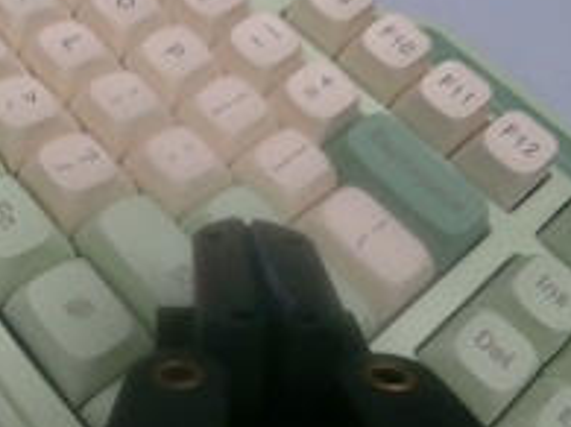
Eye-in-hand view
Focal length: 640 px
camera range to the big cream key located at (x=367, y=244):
5.1 inches.
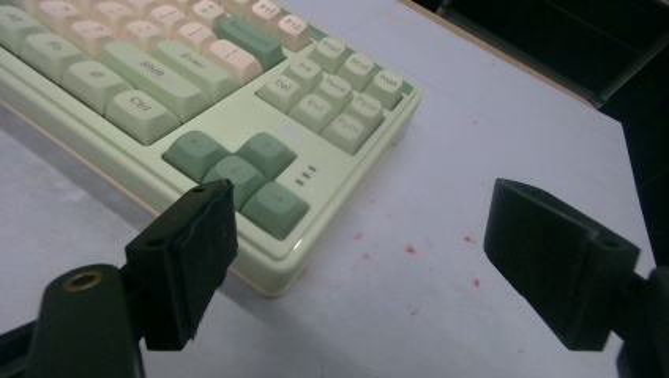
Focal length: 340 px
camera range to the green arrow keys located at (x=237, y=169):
5.1 inches.
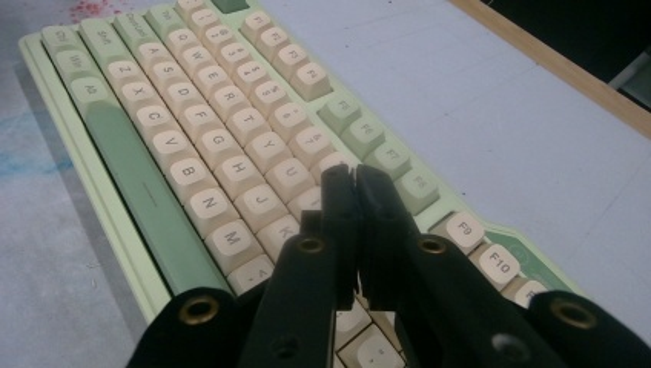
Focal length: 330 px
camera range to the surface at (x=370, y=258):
3.1 inches.
